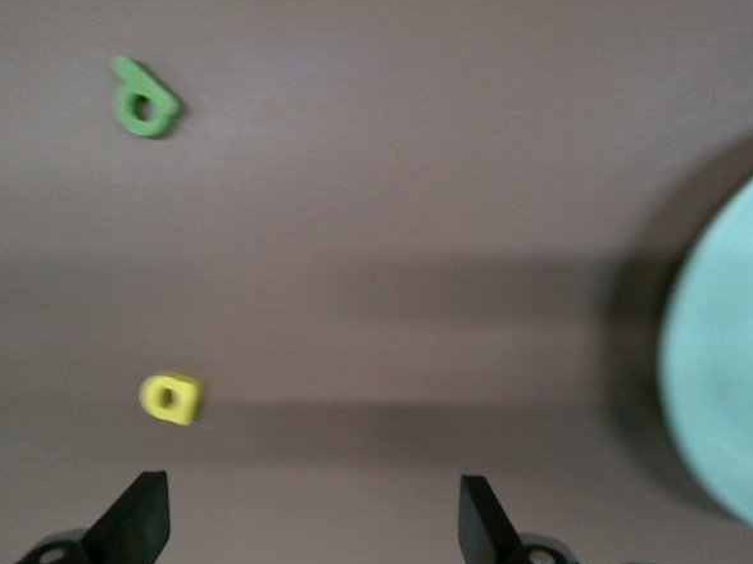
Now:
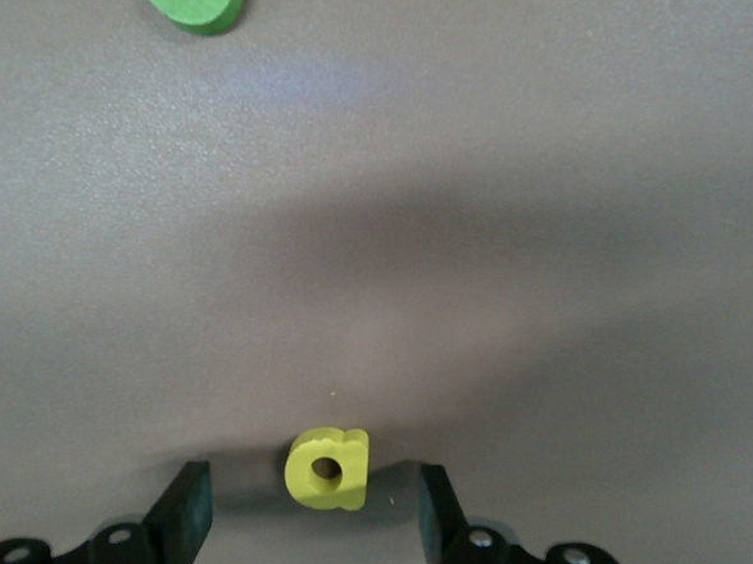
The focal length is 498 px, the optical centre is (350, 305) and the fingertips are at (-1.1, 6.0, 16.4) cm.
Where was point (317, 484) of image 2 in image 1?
[161, 403]
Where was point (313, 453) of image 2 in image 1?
[159, 383]
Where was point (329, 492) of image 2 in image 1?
[166, 409]
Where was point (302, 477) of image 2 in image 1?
[151, 396]
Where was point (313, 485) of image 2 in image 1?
[158, 403]
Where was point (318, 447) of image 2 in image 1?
[163, 381]
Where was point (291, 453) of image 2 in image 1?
[147, 380]
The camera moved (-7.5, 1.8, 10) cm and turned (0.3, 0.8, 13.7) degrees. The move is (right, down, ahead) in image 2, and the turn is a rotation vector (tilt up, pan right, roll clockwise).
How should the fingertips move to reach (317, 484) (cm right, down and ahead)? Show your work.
Same point in image 1: (161, 403)
Lens distortion: small
With the camera's turn undone = (161, 403) rotated by (-0.3, -0.8, -13.7) degrees = (182, 449)
Shift in x = 182 − 317 = -135 px
Pixels from centre = 182 − 350 = -168 px
Depth = (focal length × move right − pixels from centre × move ahead) ÷ shift = (498 × (-7.5) − (-168) × 10) ÷ (-135) = (-3735 − (-1680)) ÷ (-135) = -2055 ÷ (-135) = 15.2 cm
Right of the camera = (x − centre x) × depth ÷ focal length = (317 − 350) × 15.2 ÷ 498 = -1.0 cm
Down from the camera = (y − centre y) × depth ÷ focal length = (484 − 305) × 15.2 ÷ 498 = 5.5 cm
From the fingertips = (right, down, depth) − fingertips = (-1.0, 5.5, 15.2) − (-1.1, 6.0, 16.4) = (0.1, -0.5, -1.2) cm
Between the fingers? yes
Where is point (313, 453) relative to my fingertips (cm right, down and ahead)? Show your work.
Same point in image 1: (159, 383)
Lens distortion: small
With the camera's turn undone = (159, 383) rotated by (-0.3, -0.8, -13.7) degrees = (175, 430)
Shift in x = 175 − 313 = -138 px
Pixels from centre = 175 − 350 = -175 px
Depth = (focal length × move right − pixels from centre × move ahead) ÷ shift = (498 × (-7.5) − (-175) × 10) ÷ (-138) = (-3735 − (-1750)) ÷ (-138) = -1985 ÷ (-138) = 14.4 cm
Right of the camera = (x − centre x) × depth ÷ focal length = (313 − 350) × 14.4 ÷ 498 = -1.1 cm
Down from the camera = (y − centre y) × depth ÷ focal length = (453 − 305) × 14.4 ÷ 498 = 4.3 cm
From the fingertips = (right, down, depth) − fingertips = (-1.1, 4.3, 14.4) − (-1.1, 6.0, 16.4) = (0.0, -1.7, -2.0) cm
Between the fingers? no
